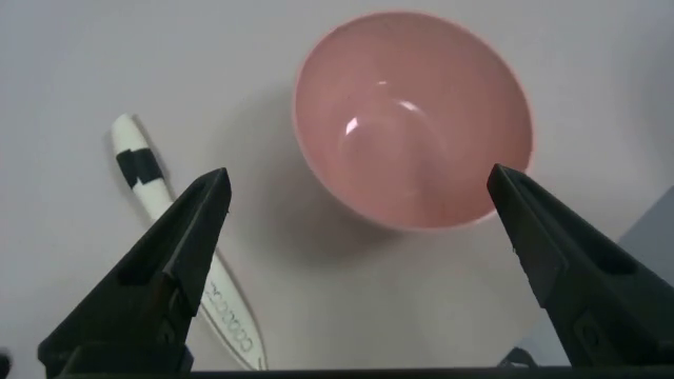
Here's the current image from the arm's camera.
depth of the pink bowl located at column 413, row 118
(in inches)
Its depth is about 10.8 in.
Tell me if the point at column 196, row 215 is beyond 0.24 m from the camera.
no
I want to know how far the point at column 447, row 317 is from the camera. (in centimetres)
The camera is 24.6 cm from the point at column 447, row 317.
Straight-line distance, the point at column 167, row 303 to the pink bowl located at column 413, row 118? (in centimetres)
Estimated: 23.5 cm.
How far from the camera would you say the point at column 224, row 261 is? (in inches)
The camera is 9.5 in from the point at column 224, row 261.
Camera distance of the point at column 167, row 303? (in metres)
Depth: 0.079 m.
